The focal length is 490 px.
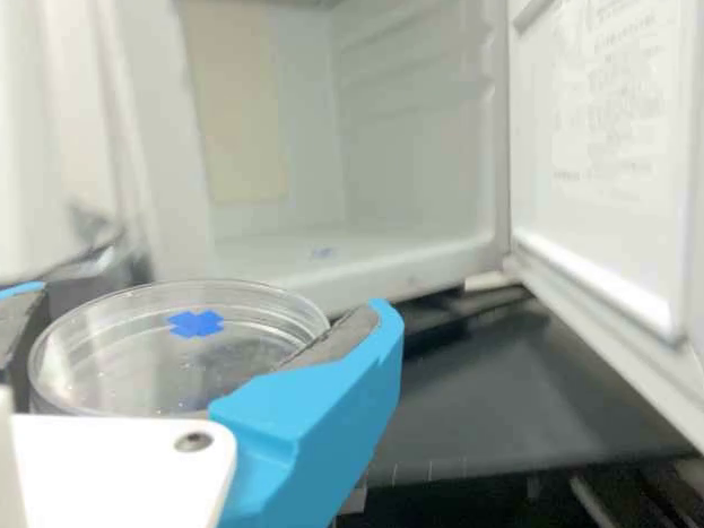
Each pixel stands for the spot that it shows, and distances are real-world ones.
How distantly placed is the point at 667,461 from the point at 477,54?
1.206 feet

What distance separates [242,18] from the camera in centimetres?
62.5

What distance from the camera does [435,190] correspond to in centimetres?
54.8

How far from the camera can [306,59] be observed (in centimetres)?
66.7

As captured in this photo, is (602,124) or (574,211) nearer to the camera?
(602,124)

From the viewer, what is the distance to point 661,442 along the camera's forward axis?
254 mm

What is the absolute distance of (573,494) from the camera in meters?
0.251

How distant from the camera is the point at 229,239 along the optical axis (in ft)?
2.063

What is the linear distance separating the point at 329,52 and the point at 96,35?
0.427 metres

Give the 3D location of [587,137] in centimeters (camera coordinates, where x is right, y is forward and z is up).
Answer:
(13.3, 28.0, 7.2)

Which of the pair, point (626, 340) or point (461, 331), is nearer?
point (626, 340)

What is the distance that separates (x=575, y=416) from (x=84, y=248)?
329 millimetres

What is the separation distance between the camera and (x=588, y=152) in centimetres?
27.9

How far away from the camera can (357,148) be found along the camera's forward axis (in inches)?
26.47

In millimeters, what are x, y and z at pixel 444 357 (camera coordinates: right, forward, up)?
(72, 383, -73)

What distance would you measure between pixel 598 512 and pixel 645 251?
136 millimetres

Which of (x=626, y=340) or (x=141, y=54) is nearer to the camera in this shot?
(x=626, y=340)

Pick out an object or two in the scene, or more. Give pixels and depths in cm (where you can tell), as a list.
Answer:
- round dish (125, 353)
- incubator (418, 161): 56.6 cm
